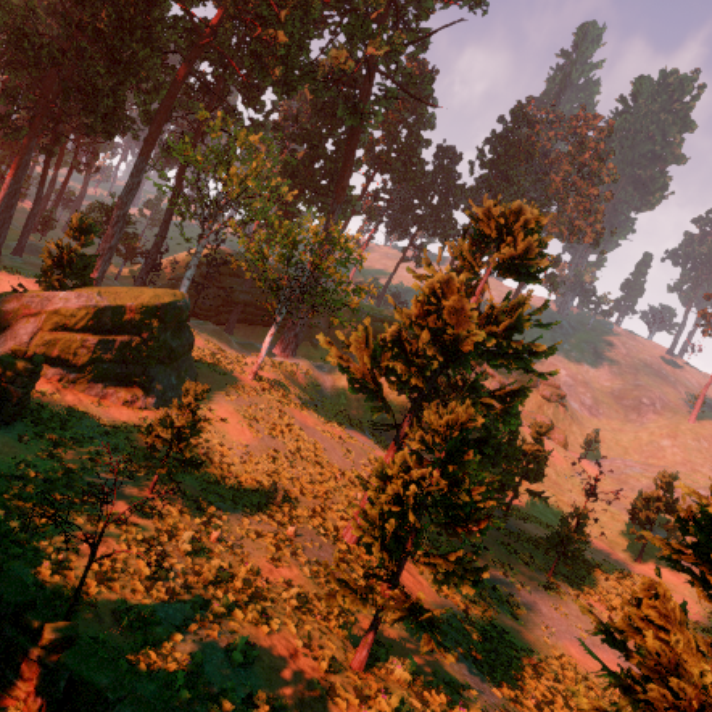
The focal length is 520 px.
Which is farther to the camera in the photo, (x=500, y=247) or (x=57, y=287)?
(x=57, y=287)

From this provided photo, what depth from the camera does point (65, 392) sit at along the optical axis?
1953cm

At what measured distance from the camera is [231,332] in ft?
169

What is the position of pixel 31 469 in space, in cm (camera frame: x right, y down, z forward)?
(-883, 304, 1364)

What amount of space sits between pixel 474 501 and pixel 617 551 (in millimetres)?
30486

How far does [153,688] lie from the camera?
28.3 ft

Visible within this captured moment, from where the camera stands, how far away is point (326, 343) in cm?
1851

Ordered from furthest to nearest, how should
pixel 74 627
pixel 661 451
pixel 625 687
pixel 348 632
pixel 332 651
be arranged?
pixel 661 451 > pixel 348 632 > pixel 332 651 > pixel 74 627 > pixel 625 687

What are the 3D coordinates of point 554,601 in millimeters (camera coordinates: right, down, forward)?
(8347, 10310, 24214)

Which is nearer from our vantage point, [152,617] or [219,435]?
[152,617]

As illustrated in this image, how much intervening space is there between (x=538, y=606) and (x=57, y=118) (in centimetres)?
4478

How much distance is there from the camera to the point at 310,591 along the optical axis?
14231 mm

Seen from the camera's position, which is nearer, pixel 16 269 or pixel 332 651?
pixel 332 651

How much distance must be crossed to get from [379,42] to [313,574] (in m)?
32.2

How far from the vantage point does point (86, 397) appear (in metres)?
20.2

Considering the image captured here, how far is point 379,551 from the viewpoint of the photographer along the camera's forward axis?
11.7m

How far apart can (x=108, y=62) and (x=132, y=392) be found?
23705 mm

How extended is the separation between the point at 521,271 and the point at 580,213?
5585 centimetres

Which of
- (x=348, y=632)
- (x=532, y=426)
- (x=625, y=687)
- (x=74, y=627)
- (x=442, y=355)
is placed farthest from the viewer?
(x=532, y=426)

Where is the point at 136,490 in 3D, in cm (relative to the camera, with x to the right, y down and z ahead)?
(-659, 393, 1531)

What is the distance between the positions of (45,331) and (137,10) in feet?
81.4

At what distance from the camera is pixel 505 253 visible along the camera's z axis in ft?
62.8

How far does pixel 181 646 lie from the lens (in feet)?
32.6
